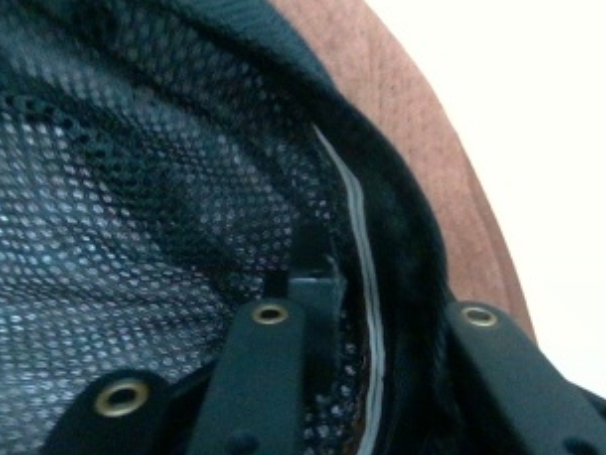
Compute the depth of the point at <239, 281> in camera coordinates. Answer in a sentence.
It's roughly 11.5 cm from the lens.
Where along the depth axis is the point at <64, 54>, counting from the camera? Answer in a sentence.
I'd estimate 10.9 cm.
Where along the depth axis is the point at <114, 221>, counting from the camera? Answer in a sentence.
Its depth is about 11.2 cm.
